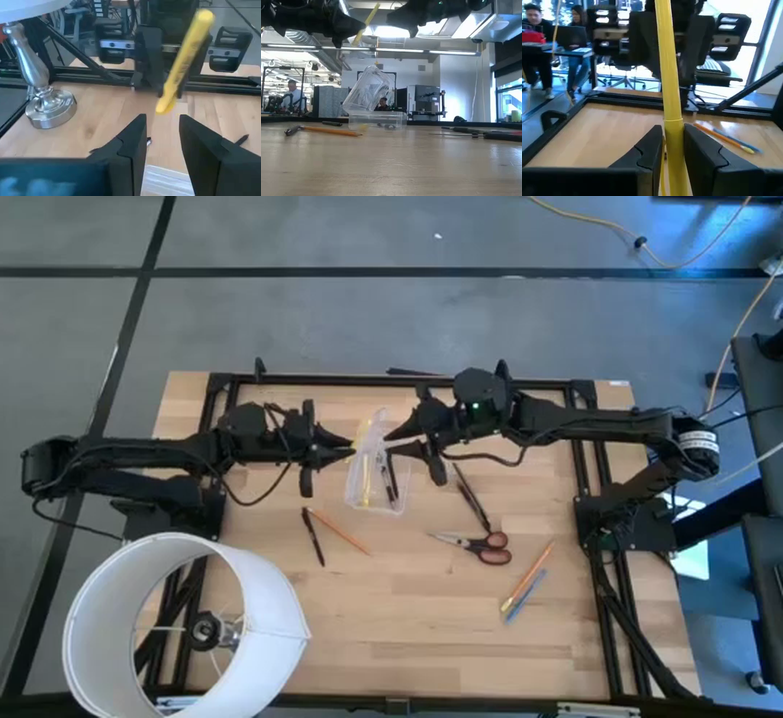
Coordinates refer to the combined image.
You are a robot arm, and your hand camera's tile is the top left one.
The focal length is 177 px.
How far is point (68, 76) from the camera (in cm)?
64.5
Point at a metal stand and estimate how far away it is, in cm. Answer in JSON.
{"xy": [41, 93], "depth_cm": 45.2}
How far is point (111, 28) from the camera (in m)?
0.201
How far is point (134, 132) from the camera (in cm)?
8.2
